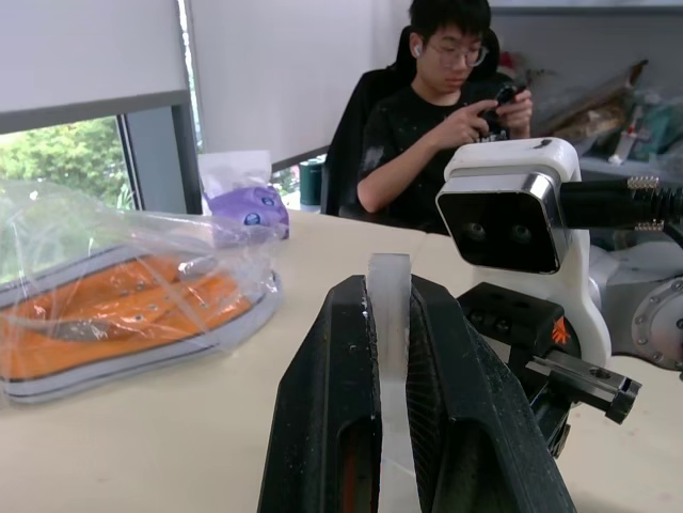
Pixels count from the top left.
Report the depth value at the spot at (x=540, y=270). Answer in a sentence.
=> Measured from the camera, the spot at (x=540, y=270) is 0.154 m away.
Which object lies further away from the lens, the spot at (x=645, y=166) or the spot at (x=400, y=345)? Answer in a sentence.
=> In terms of distance to the camera, between the spot at (x=645, y=166) and the spot at (x=400, y=345) the larger belongs to the spot at (x=645, y=166).
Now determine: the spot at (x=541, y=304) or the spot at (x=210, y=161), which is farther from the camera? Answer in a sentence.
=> Of the two, the spot at (x=541, y=304) and the spot at (x=210, y=161), the farther is the spot at (x=210, y=161).
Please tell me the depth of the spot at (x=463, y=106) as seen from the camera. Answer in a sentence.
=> The distance between the lens and the spot at (x=463, y=106) is 1.118 m.
